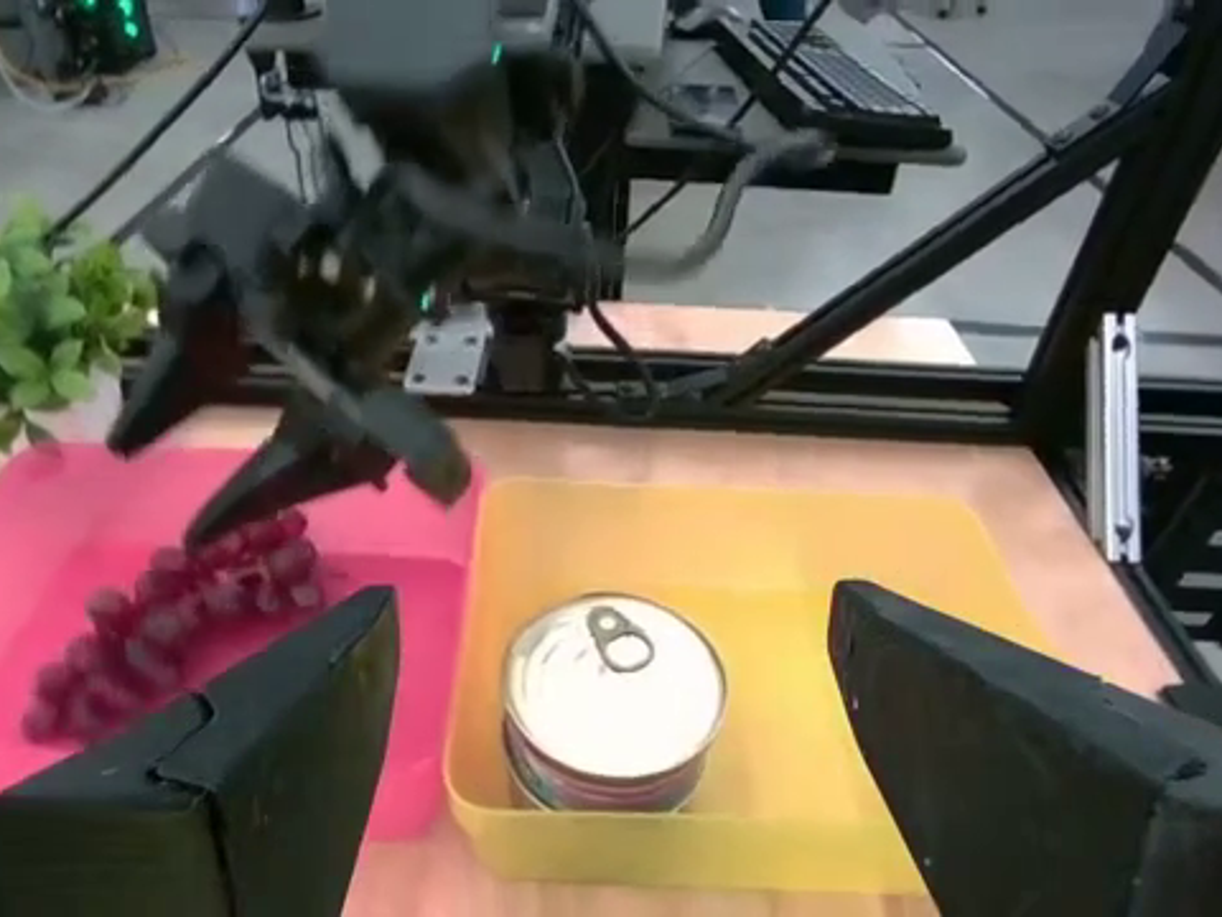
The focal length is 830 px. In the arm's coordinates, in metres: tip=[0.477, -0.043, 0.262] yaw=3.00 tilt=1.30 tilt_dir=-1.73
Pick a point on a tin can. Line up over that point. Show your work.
Tin can: pixel (614, 673)
Going straight down, the gripper lands: below the picture
Gap right in the picture: about 0.026 m
Gap up in the picture: about 0.139 m
Picture right, in the arm's axes = (cos(yaw), sin(yaw)) = (cos(3.00), sin(3.00)) = (-0.990, 0.141)
Picture up, in the arm's axes = (-sin(yaw), cos(yaw)) = (-0.141, -0.990)
Move = gap right * picture right + gap up * picture up = 0.026 * (-0.990, 0.141) + 0.139 * (-0.141, -0.990) = (-0.045, -0.134) m
Goal = tip + move = (0.477, -0.043) + (-0.045, -0.134) = (0.432, -0.177) m
Distance to move = sqrt((-0.045)^2 + (-0.134)^2) = 0.141 m
Lined up already (within 0.02 m)? 0.141 >= 0.02, so no
